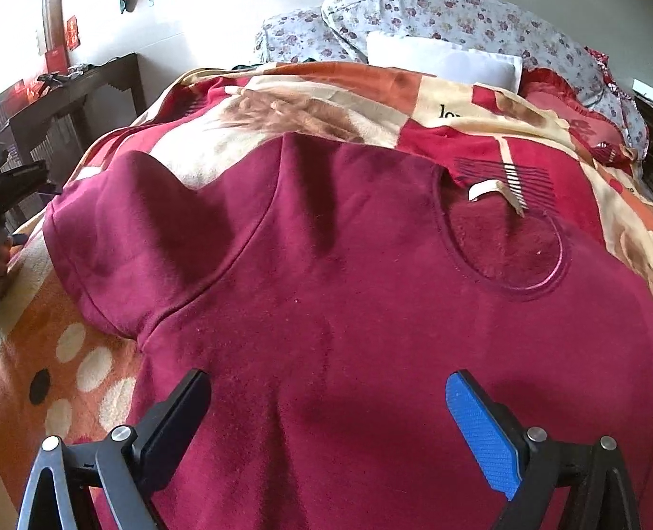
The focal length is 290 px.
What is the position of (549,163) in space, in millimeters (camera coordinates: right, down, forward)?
(258, -124, 253)

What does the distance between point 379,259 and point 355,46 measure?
79.2cm

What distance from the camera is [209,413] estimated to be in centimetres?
11.6

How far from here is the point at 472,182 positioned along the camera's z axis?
0.765ft

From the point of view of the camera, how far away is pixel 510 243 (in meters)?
0.149

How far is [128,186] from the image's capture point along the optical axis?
16.7 centimetres

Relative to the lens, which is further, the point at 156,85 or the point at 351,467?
the point at 156,85

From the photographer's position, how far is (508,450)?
57 millimetres

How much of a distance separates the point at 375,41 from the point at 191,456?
2.875ft

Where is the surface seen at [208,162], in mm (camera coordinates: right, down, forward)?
(-105, -92, 235)

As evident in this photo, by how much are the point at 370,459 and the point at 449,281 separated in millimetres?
99

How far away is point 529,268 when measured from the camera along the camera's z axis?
0.141 m

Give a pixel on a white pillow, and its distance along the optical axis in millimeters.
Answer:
(445,62), 532 millimeters

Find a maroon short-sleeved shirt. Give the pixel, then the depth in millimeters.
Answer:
(359, 292), 154 millimeters

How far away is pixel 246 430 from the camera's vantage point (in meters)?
0.113

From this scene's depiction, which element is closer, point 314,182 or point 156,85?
point 314,182

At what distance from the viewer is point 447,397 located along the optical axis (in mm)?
103

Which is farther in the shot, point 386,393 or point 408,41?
point 408,41

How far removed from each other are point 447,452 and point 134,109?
1.994 meters

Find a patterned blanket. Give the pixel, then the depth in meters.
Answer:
(335, 93), 0.340 meters
